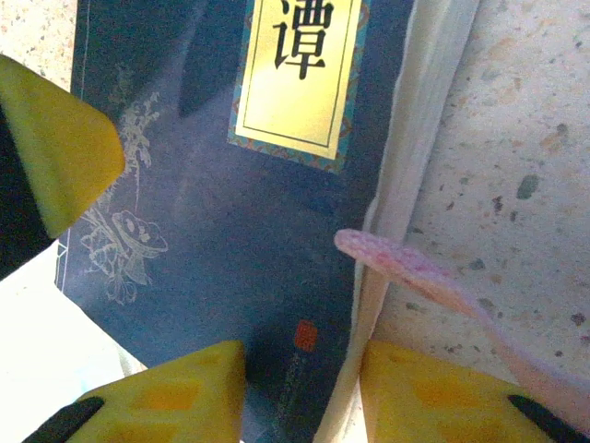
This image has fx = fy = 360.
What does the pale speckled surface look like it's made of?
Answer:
It looks like terrazzo or a similar speckled stone.
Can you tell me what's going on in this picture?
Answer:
A dark blue book with a gold label bearing a Chinese character lies on a speckled surface, with yellow gripper parts at the edges and a pink strip reaching in from the right.
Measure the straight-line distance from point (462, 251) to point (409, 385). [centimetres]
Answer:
3.3
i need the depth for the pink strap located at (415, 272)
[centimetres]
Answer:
8.7
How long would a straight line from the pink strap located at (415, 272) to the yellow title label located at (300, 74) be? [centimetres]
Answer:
5.4
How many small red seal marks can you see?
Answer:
Just one.
